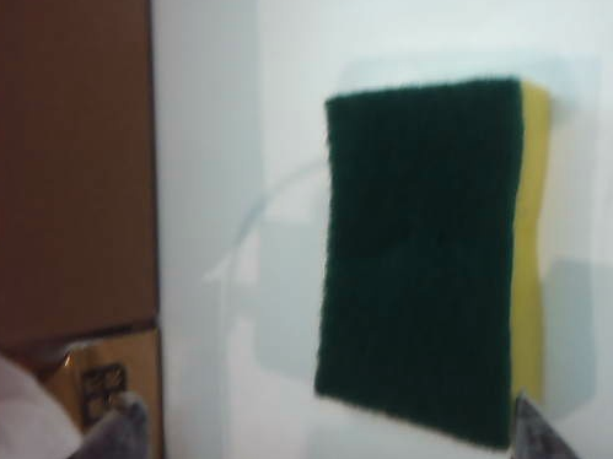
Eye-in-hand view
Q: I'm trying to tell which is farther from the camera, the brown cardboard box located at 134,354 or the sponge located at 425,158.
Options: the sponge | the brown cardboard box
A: the brown cardboard box
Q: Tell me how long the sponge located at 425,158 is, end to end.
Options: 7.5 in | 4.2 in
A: 4.2 in
